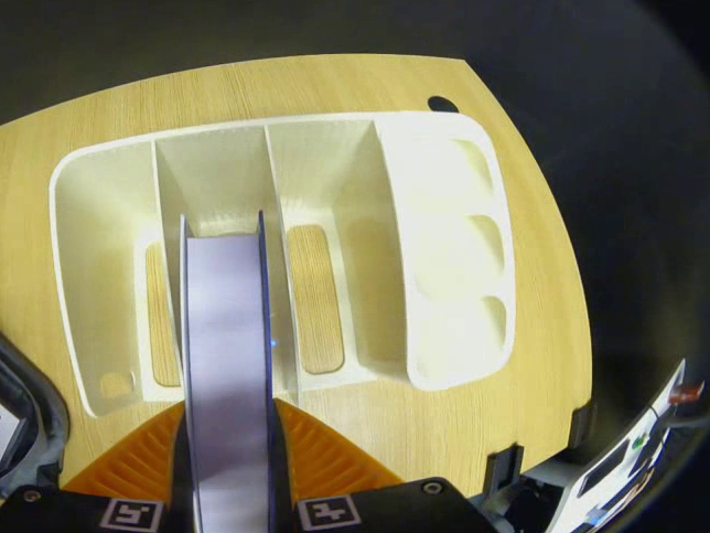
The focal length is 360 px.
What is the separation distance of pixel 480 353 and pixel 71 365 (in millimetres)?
424

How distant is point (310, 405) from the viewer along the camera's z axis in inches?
13.91

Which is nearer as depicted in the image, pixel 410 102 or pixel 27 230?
pixel 27 230

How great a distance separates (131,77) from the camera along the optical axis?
380mm

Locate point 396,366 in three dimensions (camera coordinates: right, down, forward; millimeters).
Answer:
(37, 86, 269)

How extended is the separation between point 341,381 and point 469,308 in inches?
6.83

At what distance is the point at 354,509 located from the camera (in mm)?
68

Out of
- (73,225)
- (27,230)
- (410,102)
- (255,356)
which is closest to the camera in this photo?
(255,356)

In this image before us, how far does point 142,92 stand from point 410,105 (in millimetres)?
405

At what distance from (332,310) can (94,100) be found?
1.627 feet

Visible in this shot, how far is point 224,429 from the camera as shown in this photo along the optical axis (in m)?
0.116

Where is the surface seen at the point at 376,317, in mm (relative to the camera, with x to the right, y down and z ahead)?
(21, 50, 314)

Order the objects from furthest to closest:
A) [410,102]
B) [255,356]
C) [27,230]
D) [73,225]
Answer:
1. [410,102]
2. [27,230]
3. [73,225]
4. [255,356]

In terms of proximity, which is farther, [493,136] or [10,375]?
[493,136]

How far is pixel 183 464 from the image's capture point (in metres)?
0.087

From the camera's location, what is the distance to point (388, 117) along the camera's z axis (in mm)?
247

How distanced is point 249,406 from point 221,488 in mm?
43

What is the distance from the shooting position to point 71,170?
0.614 feet

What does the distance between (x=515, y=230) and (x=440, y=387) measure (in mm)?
321

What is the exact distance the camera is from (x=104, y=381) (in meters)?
0.226

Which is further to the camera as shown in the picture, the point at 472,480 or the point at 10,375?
the point at 472,480

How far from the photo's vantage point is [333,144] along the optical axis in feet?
0.875

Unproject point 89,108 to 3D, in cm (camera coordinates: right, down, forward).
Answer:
(-37.2, -28.4, 37.5)
